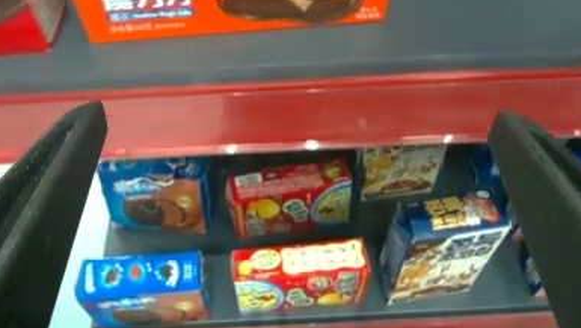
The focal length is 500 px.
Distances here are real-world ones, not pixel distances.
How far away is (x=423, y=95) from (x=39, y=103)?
0.644 feet

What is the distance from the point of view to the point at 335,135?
0.27 meters

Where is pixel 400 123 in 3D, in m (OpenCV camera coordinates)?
(0.057, -0.021, 0.263)

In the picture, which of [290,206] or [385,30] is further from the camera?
[290,206]

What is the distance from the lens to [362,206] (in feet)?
1.98

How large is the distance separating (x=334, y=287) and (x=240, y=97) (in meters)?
0.31

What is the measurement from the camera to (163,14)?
247mm

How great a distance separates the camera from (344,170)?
55.1 centimetres

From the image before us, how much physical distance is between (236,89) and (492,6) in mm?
149

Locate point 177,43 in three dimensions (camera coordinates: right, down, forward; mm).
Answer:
(-60, -64, 257)

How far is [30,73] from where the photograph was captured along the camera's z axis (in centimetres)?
24.5

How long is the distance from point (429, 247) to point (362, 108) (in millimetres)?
244

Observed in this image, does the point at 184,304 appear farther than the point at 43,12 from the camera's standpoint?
Yes

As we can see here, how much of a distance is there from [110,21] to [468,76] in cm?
18.4

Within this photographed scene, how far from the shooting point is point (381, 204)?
608 mm

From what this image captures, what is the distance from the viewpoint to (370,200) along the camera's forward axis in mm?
606

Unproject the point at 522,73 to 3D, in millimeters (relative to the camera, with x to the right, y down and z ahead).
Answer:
(117, -46, 255)

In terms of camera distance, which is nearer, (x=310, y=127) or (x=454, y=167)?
(x=310, y=127)

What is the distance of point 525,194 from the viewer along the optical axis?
4.42 inches

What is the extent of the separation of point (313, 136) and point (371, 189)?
34.1cm

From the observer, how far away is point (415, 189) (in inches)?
23.99
